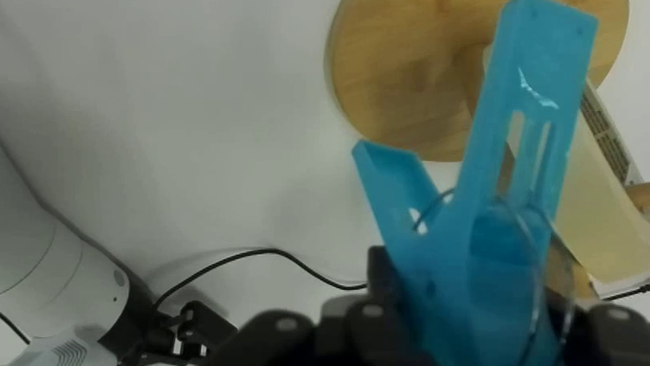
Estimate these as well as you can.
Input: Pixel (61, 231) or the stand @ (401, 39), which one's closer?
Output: the stand @ (401, 39)
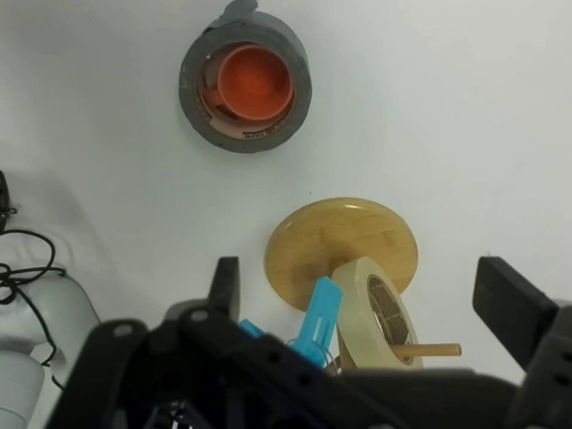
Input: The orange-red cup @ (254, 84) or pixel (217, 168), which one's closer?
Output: the orange-red cup @ (254, 84)
